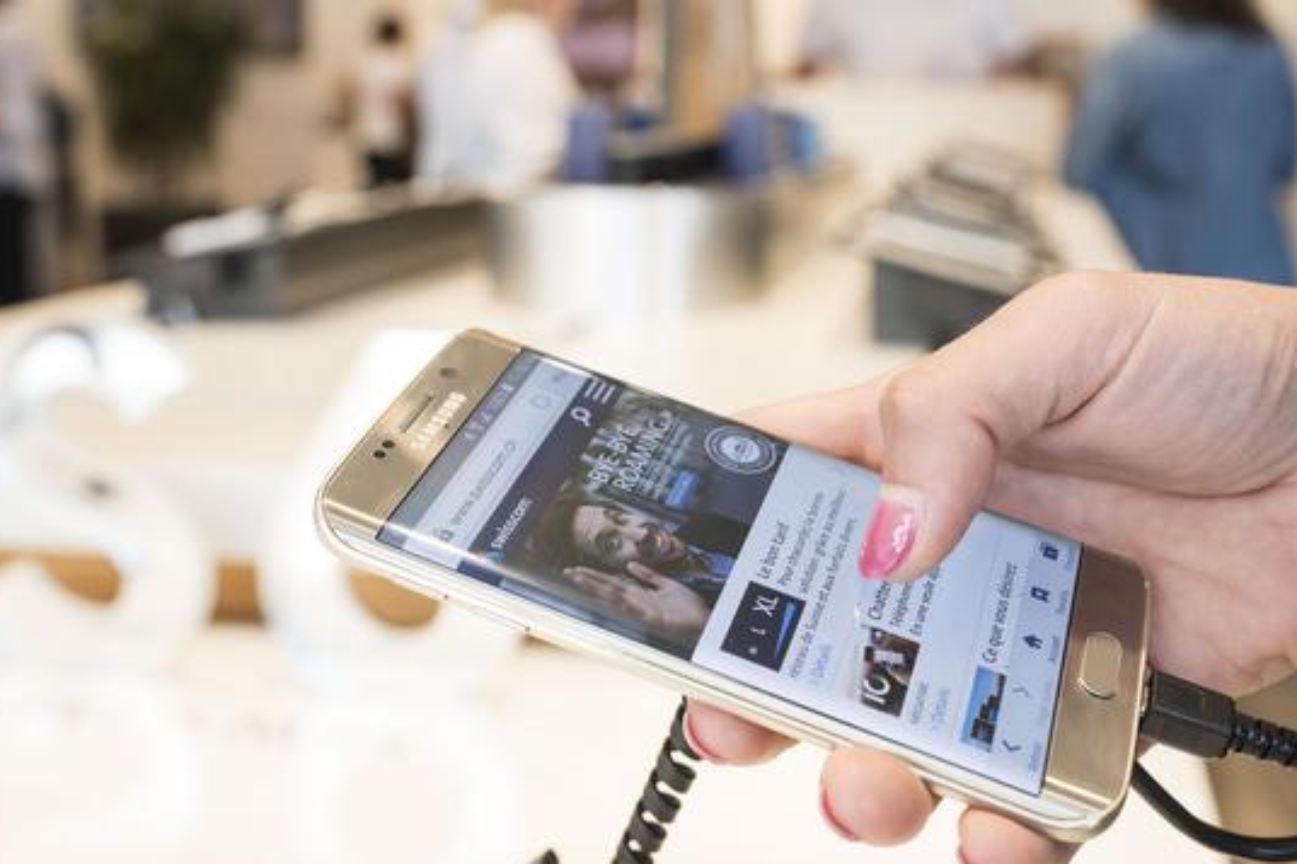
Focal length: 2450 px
nearer the camera? pixel <1194, 473> or pixel <765, 555>
Answer in JSON.

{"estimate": "pixel <765, 555>"}

Check: the smartphone near <753, 579> nearer than 24 inches to camera? Answer in JSON.

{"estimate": true}

Give me the range from the camera to pixel <480, 569>. Measure in inches. Answer in JSON.

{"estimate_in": 15.7}

Estimate the distance between the camera and pixel <1121, 703>. Measure in inches. Answer in JSON.

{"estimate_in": 16.1}

